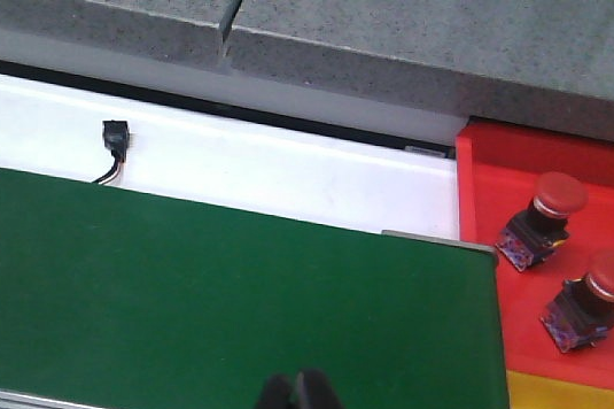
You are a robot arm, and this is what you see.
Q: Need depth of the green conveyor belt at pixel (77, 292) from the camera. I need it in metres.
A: 0.325
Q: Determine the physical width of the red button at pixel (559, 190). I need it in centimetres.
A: 3.5
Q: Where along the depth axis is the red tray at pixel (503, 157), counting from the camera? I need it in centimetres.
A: 52.1
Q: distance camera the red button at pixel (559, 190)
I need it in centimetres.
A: 40.6
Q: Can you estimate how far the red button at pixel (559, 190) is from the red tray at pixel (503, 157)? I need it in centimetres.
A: 12.3
